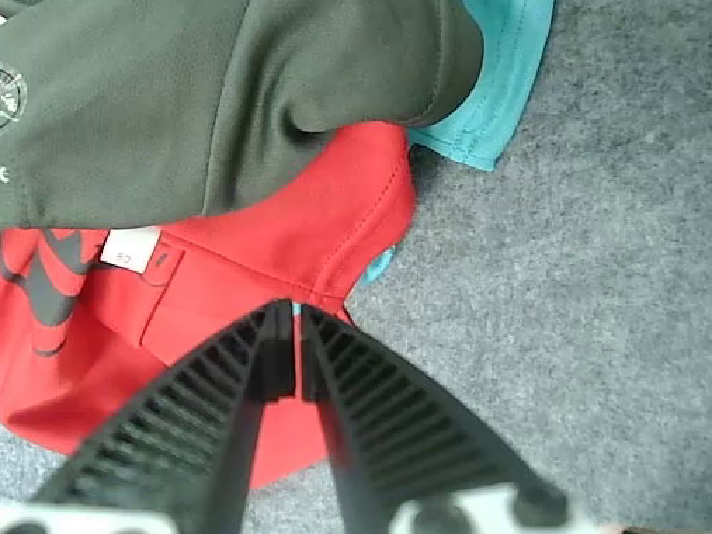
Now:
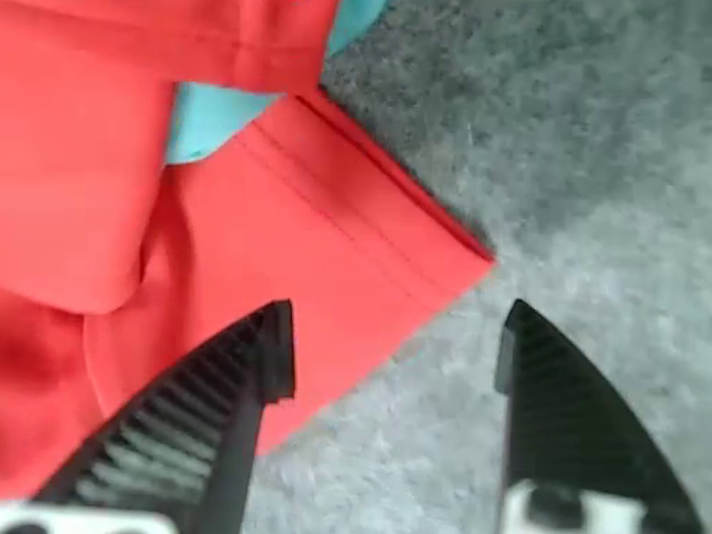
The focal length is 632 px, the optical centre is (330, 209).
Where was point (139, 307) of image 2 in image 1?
hidden
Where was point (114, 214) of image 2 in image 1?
hidden
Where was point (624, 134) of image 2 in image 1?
[479, 365]
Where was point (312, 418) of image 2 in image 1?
[283, 479]
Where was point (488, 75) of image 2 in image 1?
[420, 318]
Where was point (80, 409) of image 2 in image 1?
hidden
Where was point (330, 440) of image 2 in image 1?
[290, 497]
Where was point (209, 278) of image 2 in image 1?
hidden
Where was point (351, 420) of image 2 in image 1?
[305, 487]
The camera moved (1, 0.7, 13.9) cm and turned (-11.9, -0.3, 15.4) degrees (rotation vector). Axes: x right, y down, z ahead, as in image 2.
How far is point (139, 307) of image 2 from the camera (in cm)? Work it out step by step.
In image 1: hidden, so can't triangulate
Estimated depth ≈ 15.1 cm
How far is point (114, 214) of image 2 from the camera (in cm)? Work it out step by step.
In image 1: hidden, so can't triangulate
Estimated depth ≈ 11.7 cm
